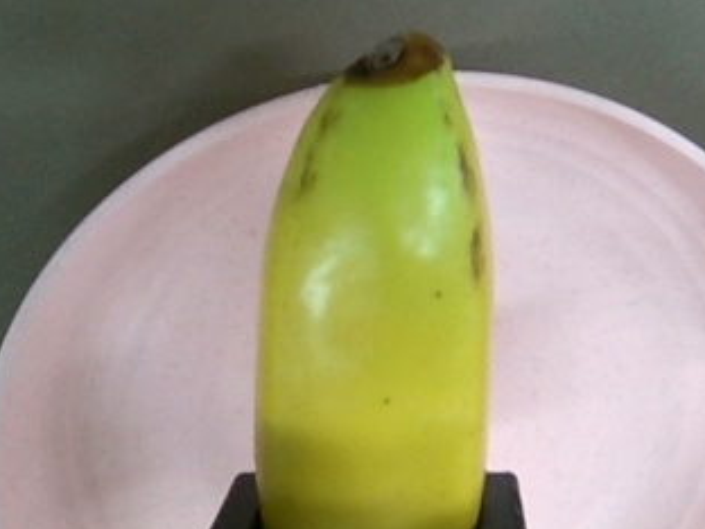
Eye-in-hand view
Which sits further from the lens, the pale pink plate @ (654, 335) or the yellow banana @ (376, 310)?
The pale pink plate.
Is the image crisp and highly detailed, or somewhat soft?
The image is somewhat soft, with fine details slightly blurred.
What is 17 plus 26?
It's 43.
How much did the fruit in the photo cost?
Can't tell from the photo.
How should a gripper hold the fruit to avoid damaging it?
Grip it gently around the middle with light pressure so it doesn't bruise.
